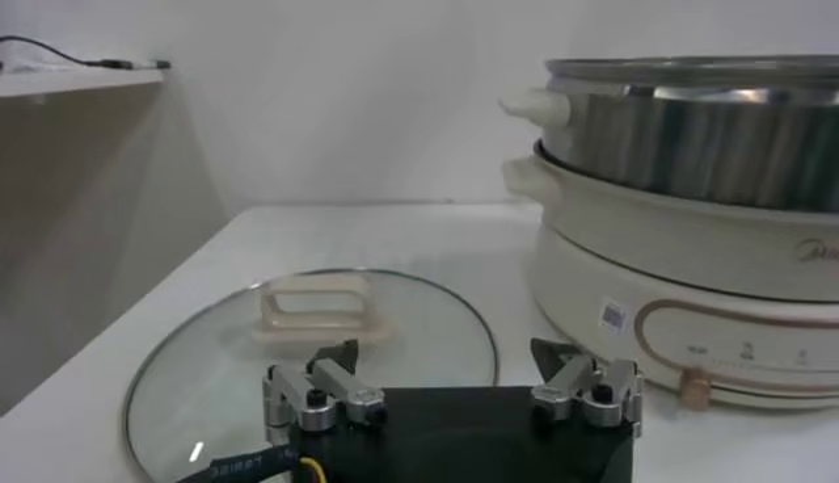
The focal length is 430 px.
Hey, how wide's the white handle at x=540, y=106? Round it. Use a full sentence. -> The white handle at x=540, y=106 has a width of 0.05 m.
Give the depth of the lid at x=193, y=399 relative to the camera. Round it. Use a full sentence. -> The camera's distance to the lid at x=193, y=399 comes out to 0.31 m.
